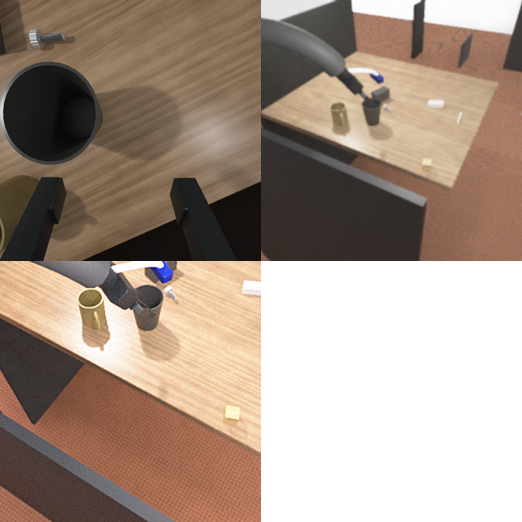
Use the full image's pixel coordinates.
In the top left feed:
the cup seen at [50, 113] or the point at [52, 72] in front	the point at [52, 72]
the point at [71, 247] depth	26.2 centimeters
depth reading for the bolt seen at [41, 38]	23.4 centimeters
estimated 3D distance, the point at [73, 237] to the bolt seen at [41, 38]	29.2 centimeters
